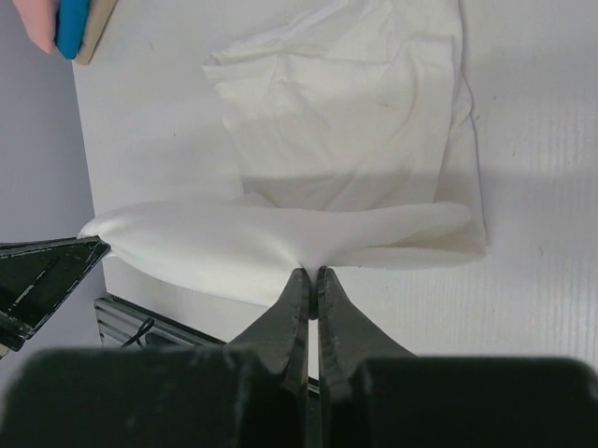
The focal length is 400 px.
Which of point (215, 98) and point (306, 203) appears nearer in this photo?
point (306, 203)

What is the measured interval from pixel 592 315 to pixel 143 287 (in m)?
0.604

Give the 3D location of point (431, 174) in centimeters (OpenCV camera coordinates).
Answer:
(10.2, -3.9, 30.8)

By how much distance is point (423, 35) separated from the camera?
290mm

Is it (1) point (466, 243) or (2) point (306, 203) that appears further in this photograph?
(2) point (306, 203)

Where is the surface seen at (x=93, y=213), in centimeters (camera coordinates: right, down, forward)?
(-38.5, -2.1, 77.4)

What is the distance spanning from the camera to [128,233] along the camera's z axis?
281 millimetres

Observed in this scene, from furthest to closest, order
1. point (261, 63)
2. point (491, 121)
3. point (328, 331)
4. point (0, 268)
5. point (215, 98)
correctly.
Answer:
point (215, 98), point (261, 63), point (0, 268), point (491, 121), point (328, 331)

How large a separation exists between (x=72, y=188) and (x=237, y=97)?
0.474 meters

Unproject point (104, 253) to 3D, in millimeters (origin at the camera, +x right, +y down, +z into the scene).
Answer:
(-152, 23, 322)

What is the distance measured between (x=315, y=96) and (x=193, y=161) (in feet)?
0.695

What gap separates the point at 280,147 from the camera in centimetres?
39.9

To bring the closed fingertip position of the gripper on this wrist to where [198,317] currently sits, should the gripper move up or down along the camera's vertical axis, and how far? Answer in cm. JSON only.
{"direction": "down", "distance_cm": 11.3}

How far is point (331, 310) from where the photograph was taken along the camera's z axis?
9.9cm

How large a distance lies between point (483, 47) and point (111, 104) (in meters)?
0.551

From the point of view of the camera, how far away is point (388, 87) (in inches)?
12.41

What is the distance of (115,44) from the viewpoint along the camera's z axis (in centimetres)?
59.2

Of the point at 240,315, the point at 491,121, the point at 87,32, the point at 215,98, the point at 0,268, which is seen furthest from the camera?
the point at 87,32

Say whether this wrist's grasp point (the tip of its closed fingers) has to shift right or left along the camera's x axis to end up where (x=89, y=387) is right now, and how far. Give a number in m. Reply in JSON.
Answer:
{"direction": "left", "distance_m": 0.021}

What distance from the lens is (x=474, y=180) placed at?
28.7cm

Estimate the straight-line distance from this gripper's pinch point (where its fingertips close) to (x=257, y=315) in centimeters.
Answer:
34.9

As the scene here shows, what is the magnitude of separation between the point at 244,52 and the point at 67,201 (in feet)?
1.674

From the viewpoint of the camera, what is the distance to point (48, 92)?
0.704 metres

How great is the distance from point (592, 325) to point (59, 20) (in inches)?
28.14

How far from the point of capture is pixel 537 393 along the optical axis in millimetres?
30

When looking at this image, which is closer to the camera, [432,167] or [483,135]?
[483,135]

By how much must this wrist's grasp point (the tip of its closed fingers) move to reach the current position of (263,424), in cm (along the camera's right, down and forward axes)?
(-0.9, 0.4, -10.8)
